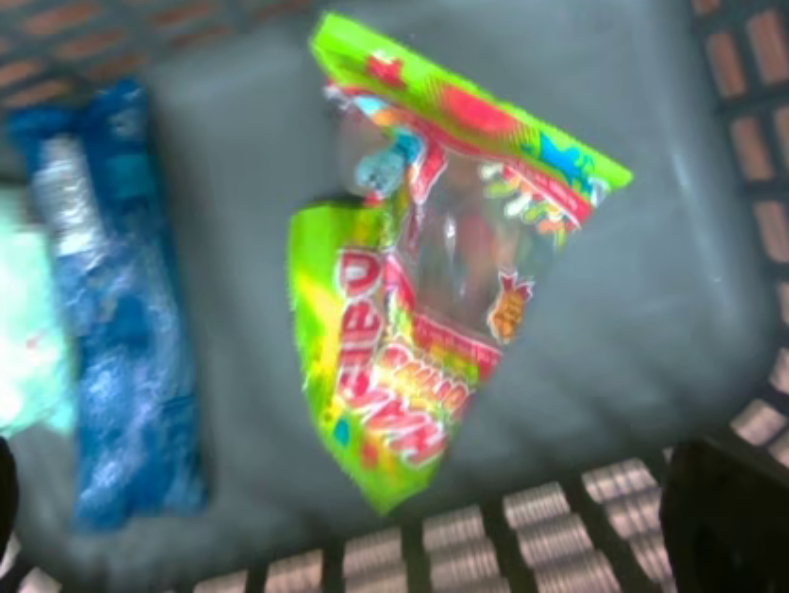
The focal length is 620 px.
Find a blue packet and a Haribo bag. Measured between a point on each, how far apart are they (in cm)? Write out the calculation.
Blue packet: pixel (83, 146), depth ≈ 25.5 cm
Haribo bag: pixel (418, 263), depth ≈ 23.9 cm
Difference across the image ≈ 14.5 cm
Depth difference = 25.5 − 23.9 = 1.6 cm
Distance = √(difference across the image² + depth difference²) = √(14.5² + 1.6²) = 14.6 cm
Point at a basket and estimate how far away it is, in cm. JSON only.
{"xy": [708, 36], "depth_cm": 24.3}
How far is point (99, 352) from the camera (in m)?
0.259
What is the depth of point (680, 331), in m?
0.272
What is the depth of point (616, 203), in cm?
27.1
